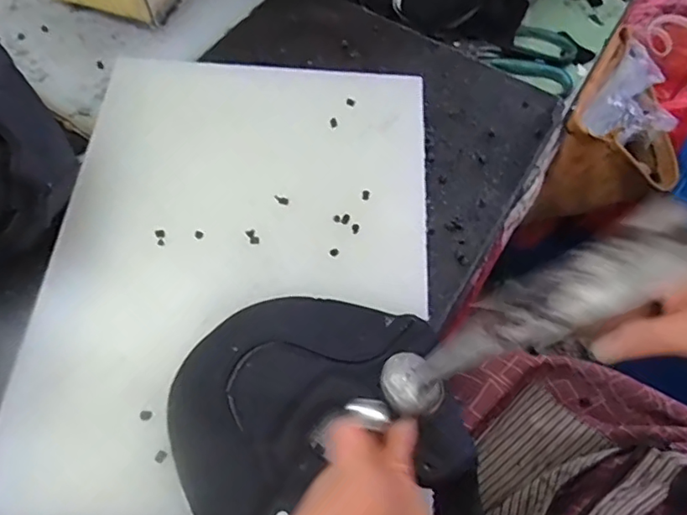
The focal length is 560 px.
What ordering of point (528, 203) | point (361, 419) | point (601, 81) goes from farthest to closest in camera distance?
point (601, 81)
point (528, 203)
point (361, 419)

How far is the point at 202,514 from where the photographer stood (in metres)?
0.298

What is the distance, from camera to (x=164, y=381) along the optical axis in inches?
13.15

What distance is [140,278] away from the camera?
36.7 centimetres

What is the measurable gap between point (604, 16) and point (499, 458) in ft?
1.542

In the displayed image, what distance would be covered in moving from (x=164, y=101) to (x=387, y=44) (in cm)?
21.1

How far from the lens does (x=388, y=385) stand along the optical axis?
0.847 feet

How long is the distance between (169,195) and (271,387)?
0.164 metres

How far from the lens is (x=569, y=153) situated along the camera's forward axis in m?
0.550

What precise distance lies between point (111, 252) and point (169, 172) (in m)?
0.074

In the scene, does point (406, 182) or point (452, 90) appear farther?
point (452, 90)

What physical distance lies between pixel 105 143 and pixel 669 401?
0.491m

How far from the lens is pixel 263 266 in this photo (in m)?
0.376

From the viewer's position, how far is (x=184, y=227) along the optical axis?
15.32 inches

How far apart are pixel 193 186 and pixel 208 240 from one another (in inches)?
1.87

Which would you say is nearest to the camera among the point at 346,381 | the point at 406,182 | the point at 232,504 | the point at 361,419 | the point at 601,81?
the point at 361,419

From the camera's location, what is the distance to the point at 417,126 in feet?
1.447

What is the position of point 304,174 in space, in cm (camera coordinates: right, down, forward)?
(-2.8, -6.1, 41.0)

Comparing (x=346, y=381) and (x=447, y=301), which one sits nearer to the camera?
(x=346, y=381)

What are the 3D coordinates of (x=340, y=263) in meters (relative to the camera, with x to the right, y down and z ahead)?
(-0.001, 0.004, 0.376)

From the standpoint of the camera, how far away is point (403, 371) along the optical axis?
0.259 m

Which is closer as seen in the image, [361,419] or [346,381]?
[361,419]

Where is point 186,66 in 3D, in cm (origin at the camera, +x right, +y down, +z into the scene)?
(-12.8, -15.7, 46.5)
